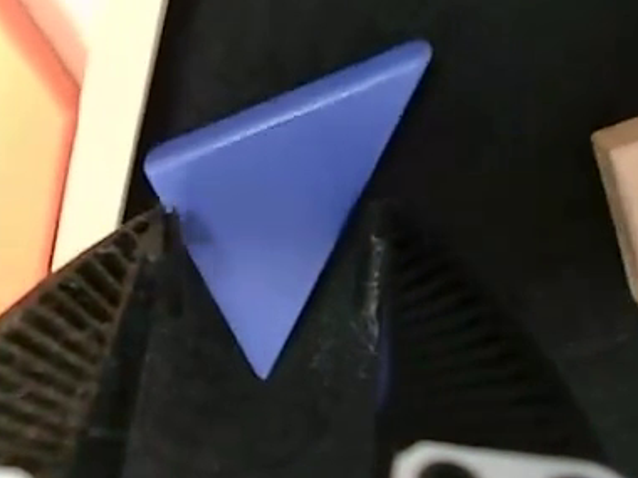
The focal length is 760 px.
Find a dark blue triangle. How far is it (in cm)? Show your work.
Position in the image: (264, 185)
Edges: (193, 133), (349, 212)
Span in the image = sqrt((349 - 193)^2 + (212 - 133)^2) = 175 px
Actual span: about 2.9 cm
Depth = focal length * actual span / span in the image = 760 * 2.9 / 175 = 12.6 cm
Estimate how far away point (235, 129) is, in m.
0.121
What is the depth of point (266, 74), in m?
0.125
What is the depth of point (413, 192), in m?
0.132
